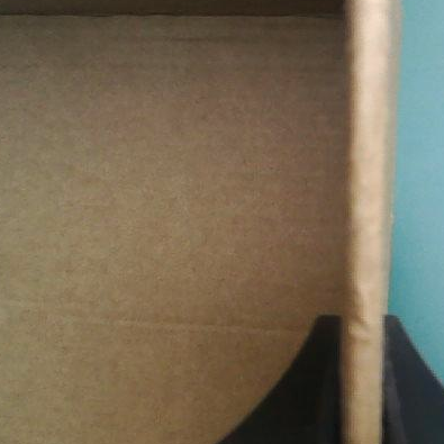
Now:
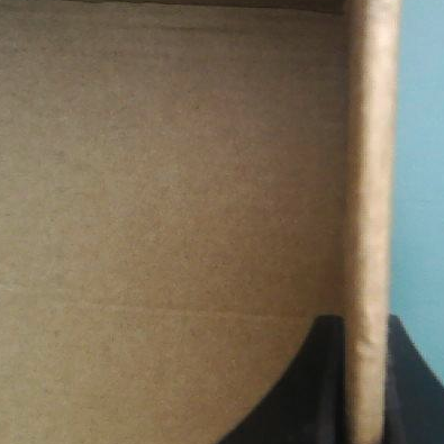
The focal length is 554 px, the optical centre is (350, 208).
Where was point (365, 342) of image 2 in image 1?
moved
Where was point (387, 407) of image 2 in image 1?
on the gripper
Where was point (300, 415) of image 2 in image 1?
on the gripper
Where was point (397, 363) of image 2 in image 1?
on the gripper
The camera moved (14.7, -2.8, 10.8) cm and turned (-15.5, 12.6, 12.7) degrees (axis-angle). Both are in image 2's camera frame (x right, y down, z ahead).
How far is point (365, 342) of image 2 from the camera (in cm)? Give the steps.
Match in image 1: it moved, so can't triangulate
Depth: about 7.6 cm
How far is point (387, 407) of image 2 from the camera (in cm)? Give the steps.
Match in image 1: it moves with the camera, so can't triangulate
Depth: about 8.3 cm
